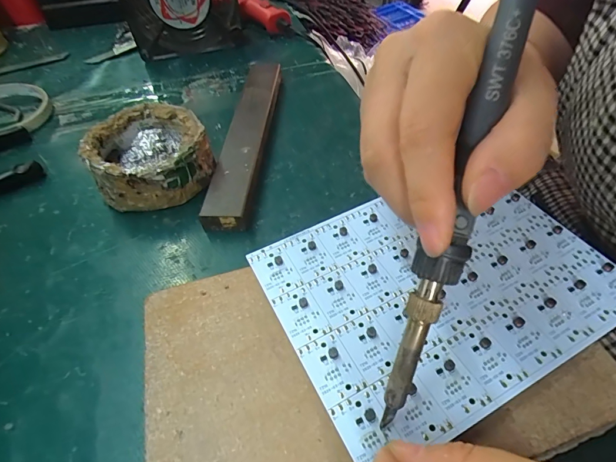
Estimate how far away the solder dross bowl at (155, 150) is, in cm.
27.8
